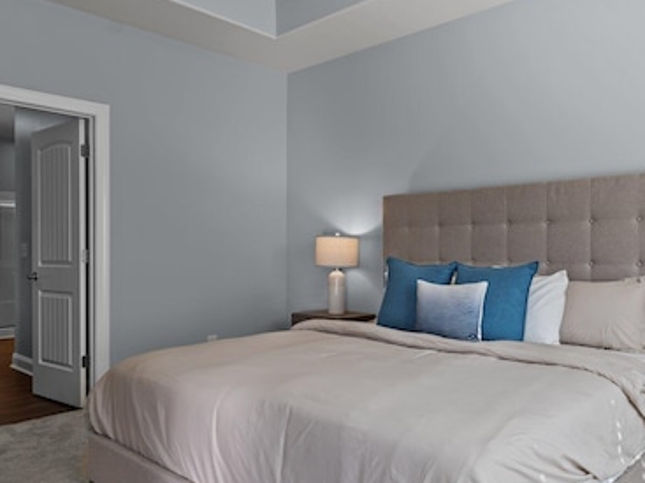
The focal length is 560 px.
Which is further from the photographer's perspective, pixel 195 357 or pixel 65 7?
pixel 65 7

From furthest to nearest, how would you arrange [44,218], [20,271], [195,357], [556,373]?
1. [20,271]
2. [44,218]
3. [195,357]
4. [556,373]

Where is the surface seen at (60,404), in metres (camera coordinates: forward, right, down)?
(4.43, -1.93, 1.23)

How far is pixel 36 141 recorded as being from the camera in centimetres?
482

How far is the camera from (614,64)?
10.1 feet

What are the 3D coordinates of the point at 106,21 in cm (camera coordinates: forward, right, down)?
(426, -151, -156)

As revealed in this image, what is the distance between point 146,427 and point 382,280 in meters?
2.49

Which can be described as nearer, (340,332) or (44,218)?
(340,332)

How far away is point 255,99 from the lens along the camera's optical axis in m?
5.09

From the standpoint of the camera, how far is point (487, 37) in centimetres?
369

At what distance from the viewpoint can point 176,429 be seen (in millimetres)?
2105

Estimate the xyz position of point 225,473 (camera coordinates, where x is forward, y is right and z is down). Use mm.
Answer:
(1871, -309, 763)

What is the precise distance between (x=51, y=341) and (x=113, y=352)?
668 millimetres

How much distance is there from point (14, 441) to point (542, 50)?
3.95 metres

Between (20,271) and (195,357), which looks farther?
(20,271)

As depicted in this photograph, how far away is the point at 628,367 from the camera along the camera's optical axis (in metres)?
2.09

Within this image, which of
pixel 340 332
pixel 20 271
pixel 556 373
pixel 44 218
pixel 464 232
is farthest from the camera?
pixel 20 271

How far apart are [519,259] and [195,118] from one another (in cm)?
284

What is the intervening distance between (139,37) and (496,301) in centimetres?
332

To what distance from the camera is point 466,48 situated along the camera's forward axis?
3.81 m

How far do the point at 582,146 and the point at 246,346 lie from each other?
88.9 inches

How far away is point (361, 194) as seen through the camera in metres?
4.59

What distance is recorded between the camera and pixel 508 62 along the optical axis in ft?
11.7
